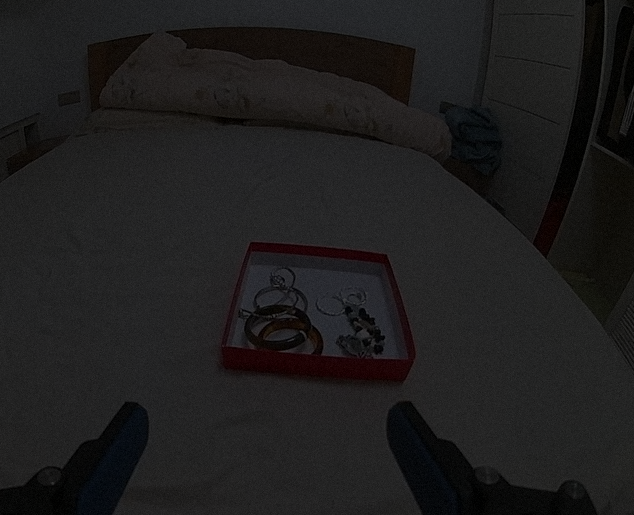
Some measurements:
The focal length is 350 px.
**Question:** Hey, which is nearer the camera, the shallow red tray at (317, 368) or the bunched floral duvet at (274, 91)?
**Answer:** shallow red tray

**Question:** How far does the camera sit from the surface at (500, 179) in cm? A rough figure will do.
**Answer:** 169

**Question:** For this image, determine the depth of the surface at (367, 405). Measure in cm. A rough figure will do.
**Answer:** 32

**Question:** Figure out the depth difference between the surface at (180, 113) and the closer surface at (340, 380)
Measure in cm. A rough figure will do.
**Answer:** 104

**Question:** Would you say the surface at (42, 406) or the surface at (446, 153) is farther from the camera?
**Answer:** surface at (446, 153)

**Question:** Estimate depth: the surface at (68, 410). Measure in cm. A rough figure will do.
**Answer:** 25

